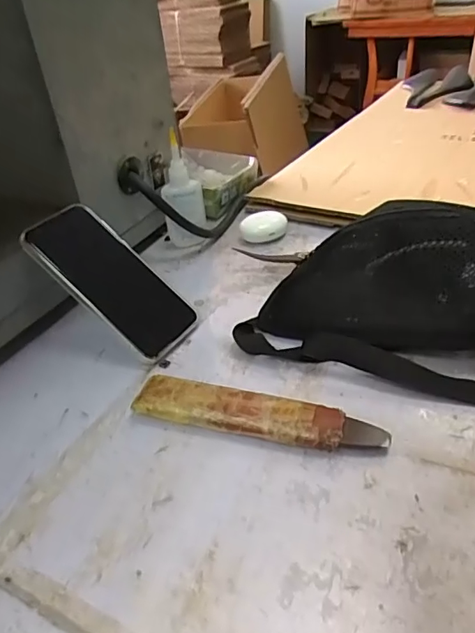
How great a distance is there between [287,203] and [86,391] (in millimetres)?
344

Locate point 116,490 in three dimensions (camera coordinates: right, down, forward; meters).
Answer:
(-0.083, 0.119, 0.338)

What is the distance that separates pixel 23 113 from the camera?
1.530 feet

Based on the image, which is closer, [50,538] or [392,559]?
[392,559]

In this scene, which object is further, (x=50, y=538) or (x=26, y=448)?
(x=26, y=448)

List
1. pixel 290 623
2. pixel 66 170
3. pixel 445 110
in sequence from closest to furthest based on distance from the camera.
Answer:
1. pixel 290 623
2. pixel 66 170
3. pixel 445 110

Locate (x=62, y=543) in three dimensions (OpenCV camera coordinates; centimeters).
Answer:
(-10.9, 14.2, 31.0)

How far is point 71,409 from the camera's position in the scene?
40.2cm

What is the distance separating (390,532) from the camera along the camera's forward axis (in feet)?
0.98

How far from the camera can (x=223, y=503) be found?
0.32m

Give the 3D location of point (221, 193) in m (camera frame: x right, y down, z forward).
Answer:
(-0.020, -0.160, 0.642)

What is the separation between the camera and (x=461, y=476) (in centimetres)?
32.0

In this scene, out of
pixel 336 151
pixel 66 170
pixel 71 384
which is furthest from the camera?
pixel 336 151

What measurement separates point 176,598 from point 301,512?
0.09 metres

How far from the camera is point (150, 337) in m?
0.44

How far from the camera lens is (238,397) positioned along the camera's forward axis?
37.5 centimetres

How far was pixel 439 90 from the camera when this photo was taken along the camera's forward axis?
0.96 metres

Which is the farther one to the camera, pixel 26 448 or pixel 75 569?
pixel 26 448

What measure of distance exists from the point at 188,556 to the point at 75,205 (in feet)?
1.10

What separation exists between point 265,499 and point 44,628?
0.473 ft

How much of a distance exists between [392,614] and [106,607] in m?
0.16

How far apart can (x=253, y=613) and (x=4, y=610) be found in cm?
14.2

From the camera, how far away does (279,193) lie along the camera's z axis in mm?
635
